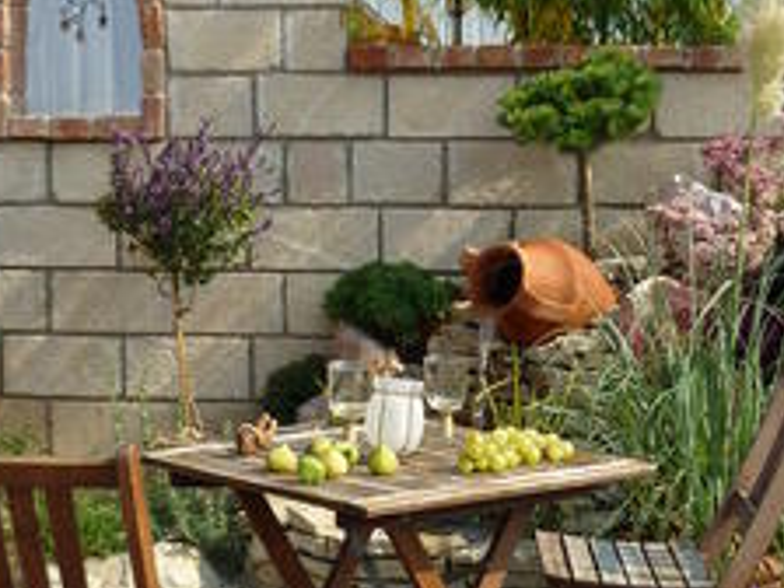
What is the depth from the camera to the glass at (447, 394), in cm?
415.0
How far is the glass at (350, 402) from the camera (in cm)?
450.2
